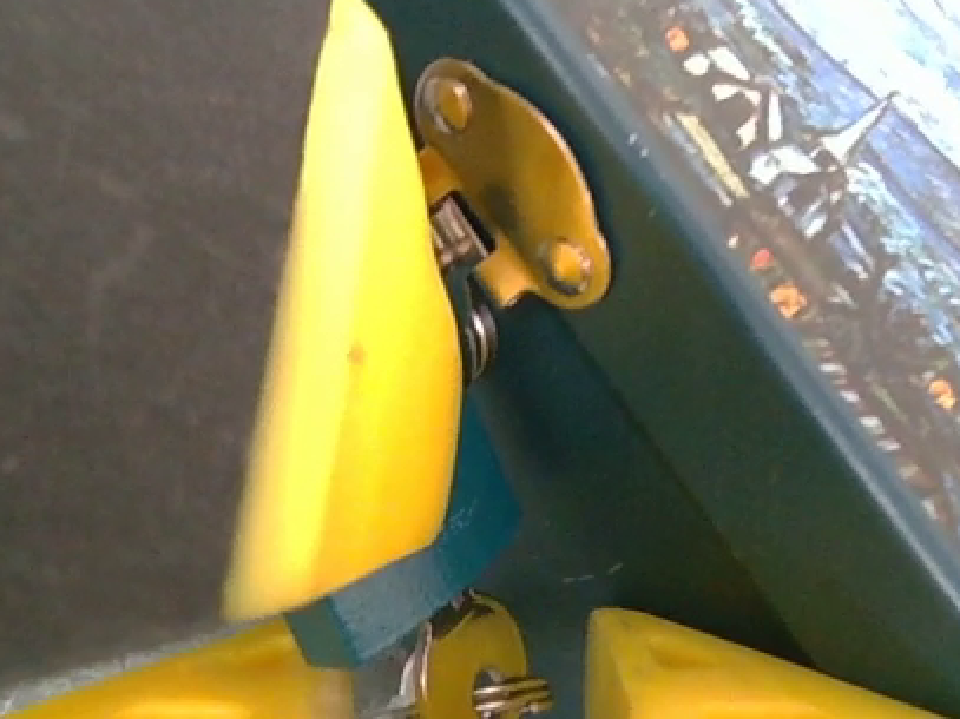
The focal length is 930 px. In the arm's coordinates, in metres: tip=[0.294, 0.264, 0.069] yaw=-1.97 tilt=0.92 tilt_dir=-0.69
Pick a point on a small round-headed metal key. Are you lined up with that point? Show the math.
Small round-headed metal key: at (475, 694)
Spot straight below the gripper: (475, 652)
Gap right in the picture ≈ -0.002 m
Gap up in the picture ≈ -0.004 m
Picture right, in the arm's axes = (cos(yaw), sin(yaw)) = (cos(-1.97), sin(-1.97)) = (-0.389, -0.921)
Picture up, in the arm's axes = (-sin(yaw), cos(yaw)) = (0.921, -0.389)
Move = gap right · picture right + gap up · picture up = -0.002 · (-0.389, -0.921) + (-0.004) · (0.921, -0.389) = (-0.003, 0.003) m
Target = tip + move = (0.294, 0.264) + (-0.003, 0.003) = (0.291, 0.267) m
Length of the move = √((-0.003)² + 0.003²) = 0.004 m
Lined up (within 0.02 m)? 0.004 < 0.02, so yes
